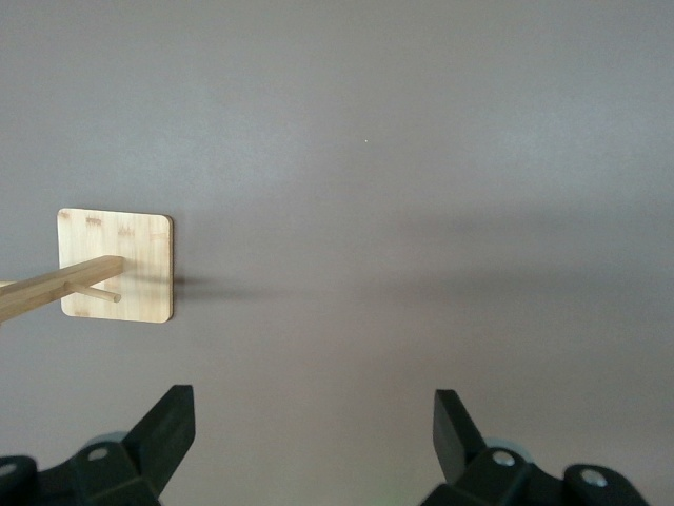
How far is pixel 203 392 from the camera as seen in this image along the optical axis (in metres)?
0.635

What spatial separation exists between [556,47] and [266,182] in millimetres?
437

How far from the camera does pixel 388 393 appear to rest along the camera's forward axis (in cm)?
63.5

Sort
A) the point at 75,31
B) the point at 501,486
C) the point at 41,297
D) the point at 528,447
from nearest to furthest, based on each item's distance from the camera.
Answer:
the point at 501,486 < the point at 41,297 < the point at 75,31 < the point at 528,447

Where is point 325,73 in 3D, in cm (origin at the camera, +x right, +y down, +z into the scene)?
(-2.0, -25.1, 55.4)

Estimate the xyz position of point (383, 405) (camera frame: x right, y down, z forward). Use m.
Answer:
(0.068, 0.231, 0.638)

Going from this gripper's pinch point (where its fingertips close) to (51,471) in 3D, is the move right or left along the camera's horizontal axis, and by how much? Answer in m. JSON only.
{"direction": "left", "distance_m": 0.066}

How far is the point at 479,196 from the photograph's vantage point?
584 mm

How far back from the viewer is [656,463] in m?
0.654

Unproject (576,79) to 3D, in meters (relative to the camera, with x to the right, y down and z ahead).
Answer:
(0.325, -0.245, 0.556)

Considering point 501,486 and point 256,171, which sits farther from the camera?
point 256,171

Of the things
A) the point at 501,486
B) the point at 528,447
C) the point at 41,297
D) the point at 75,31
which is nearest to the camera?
the point at 501,486

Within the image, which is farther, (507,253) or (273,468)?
(273,468)

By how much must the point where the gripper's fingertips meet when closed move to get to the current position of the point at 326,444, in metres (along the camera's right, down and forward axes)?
(-0.011, 0.236, 0.486)

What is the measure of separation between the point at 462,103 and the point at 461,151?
0.209 feet

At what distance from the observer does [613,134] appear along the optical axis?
1.865 feet

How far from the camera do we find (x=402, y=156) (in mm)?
574

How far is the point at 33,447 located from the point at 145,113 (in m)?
0.559

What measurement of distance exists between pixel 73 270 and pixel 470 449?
52.1cm

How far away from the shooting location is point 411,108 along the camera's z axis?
1.845 ft

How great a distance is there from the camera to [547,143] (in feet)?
1.873

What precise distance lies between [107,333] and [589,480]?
2.194ft

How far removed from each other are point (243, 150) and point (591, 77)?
490 millimetres

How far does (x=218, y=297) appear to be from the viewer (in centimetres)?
60.9

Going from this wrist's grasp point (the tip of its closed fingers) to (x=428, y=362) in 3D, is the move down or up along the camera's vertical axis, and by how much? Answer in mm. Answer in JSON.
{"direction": "down", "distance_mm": 98}

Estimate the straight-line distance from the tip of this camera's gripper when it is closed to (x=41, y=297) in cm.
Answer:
39.3
